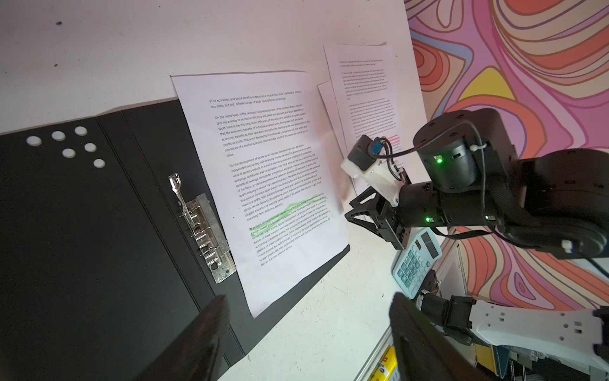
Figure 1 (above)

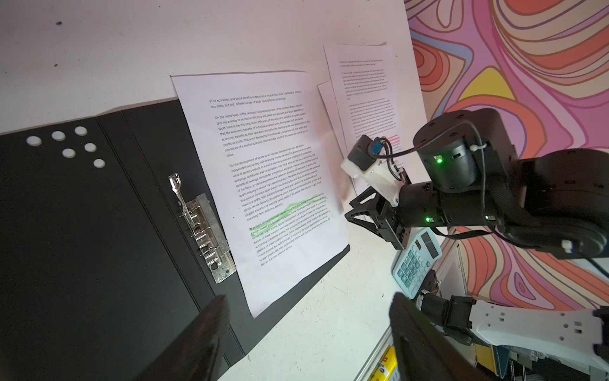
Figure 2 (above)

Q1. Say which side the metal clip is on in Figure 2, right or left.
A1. Left

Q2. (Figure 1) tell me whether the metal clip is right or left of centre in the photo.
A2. Left

